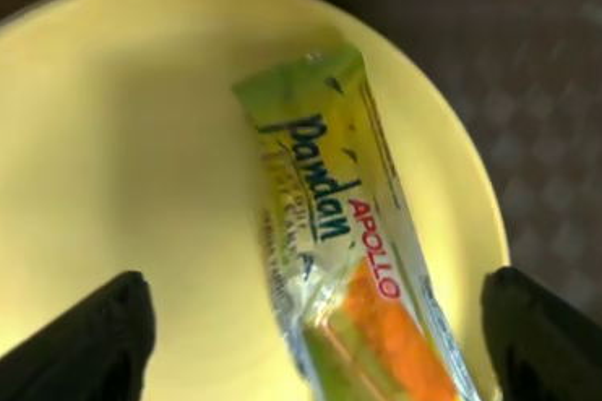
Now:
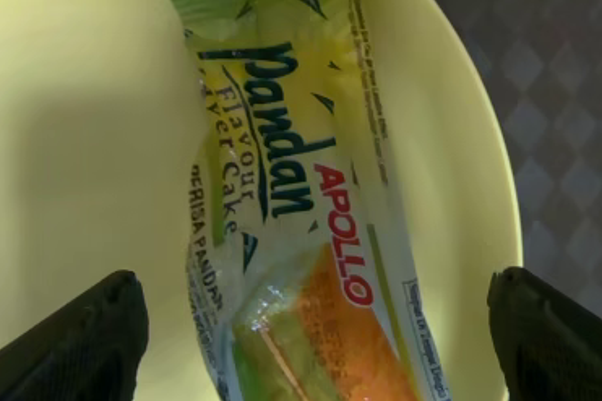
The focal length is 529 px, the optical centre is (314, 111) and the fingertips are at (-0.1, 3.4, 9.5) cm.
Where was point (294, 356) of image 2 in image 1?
[347, 340]
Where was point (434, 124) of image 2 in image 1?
[430, 160]
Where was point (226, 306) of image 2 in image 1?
[295, 307]
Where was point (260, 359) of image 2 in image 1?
[324, 344]
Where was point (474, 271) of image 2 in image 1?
[473, 266]
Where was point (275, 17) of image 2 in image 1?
[307, 97]
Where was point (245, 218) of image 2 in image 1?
[302, 243]
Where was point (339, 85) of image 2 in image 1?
[359, 140]
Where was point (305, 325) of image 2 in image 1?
[353, 317]
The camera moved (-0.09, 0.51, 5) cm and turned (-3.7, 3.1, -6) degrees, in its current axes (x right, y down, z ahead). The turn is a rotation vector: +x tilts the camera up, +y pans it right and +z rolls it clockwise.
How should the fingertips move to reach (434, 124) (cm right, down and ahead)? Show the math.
Same point in image 1: (430, 160)
Lens distortion: small
Without the rotation = (430, 160) rotated by (3.7, -3.1, 6) degrees = (396, 136)
Disparity in x = 396 - 434 = -38 px
Pixels from centre = 396 - 314 = 82 px
Depth = (focal length · move right - pixels from centre · move ahead) / disparity = (529 · (-0.09) - 82 · 5) / (-38) = (-47.61 - 410) / (-38) = -457.61 / (-38) = 12.0 cm
Right of the camera = (x - centre x) · depth / focal length = (434 - 314) · 12.0 / 529 = 2.7 cm
Down from the camera = (y - centre y) · depth / focal length = (124 - 111) · 12.0 / 529 = 0.3 cm
Offset = (right, down, depth) - fingertips = (2.7, 0.3, 12.0) - (-0.1, 3.4, 9.5) = (2.8, -3.1, 2.5) cm
Between the fingers? no
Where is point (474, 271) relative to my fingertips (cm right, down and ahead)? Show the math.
Same point in image 1: (473, 266)
Lens distortion: small
Without the rotation = (473, 266) rotated by (3.7, -3.1, 6) degrees = (425, 241)
Disparity in x = 425 - 474 = -49 px
Pixels from centre = 425 - 314 = 111 px
Depth = (focal length · move right - pixels from centre · move ahead) / disparity = (529 · (-0.09) - 111 · 5) / (-49) = (-47.61 - 555) / (-49) = -602.61 / (-49) = 12.3 cm
Right of the camera = (x - centre x) · depth / focal length = (474 - 314) · 12.3 / 529 = 3.7 cm
Down from the camera = (y - centre y) · depth / focal length = (271 - 111) · 12.3 / 529 = 3.7 cm
Offset = (right, down, depth) - fingertips = (3.7, 3.7, 12.3) - (-0.1, 3.4, 9.5) = (3.8, 0.3, 2.8) cm
Between the fingers? no
